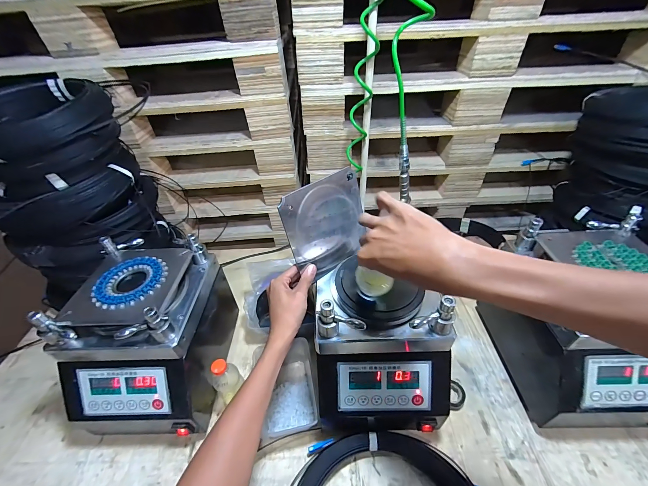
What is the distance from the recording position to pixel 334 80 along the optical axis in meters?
0.725

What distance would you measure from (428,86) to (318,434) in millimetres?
855

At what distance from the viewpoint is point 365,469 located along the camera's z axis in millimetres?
488

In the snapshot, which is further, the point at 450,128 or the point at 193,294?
the point at 450,128

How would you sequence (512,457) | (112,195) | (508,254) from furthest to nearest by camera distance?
(112,195), (512,457), (508,254)

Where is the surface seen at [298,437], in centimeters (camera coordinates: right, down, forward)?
(-4.9, 37.1, 52.4)

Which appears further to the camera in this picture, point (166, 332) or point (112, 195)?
point (112, 195)

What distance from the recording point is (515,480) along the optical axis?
0.467 m

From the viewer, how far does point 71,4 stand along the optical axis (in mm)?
625

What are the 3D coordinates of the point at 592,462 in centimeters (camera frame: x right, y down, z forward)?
(46.7, 38.2, 47.8)

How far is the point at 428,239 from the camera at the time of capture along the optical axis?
0.272 meters

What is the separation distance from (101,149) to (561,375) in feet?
3.379

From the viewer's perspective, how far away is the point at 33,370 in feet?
2.146

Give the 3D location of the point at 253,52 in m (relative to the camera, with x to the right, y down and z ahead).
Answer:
(-0.178, -0.480, 0.691)

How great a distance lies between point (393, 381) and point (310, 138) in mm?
671

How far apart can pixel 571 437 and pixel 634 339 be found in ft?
1.600

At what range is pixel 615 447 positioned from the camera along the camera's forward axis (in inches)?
19.45

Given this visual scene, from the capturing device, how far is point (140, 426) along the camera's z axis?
0.506m

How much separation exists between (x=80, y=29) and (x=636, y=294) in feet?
3.521

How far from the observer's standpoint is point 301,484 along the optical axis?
1.536ft

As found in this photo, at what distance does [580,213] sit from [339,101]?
0.702 m

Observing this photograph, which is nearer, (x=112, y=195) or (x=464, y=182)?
(x=112, y=195)

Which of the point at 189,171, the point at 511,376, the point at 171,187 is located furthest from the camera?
the point at 189,171
